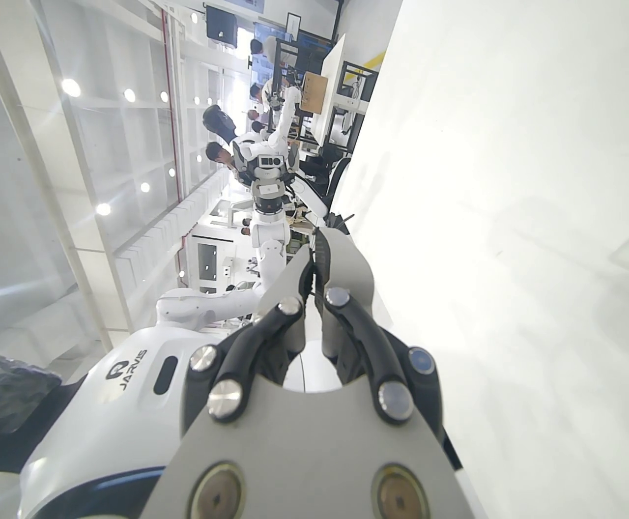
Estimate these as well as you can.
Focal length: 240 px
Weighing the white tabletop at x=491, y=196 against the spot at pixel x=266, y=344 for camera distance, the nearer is the spot at pixel x=266, y=344.
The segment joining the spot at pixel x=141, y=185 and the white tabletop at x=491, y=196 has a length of 5.36m.
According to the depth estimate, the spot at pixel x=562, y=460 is 0.15m from the camera.
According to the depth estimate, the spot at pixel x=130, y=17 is 3.31m from the camera.
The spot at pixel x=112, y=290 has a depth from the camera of 3.50m.
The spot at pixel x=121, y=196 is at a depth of 3.76m.
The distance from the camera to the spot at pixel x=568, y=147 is 0.17m.
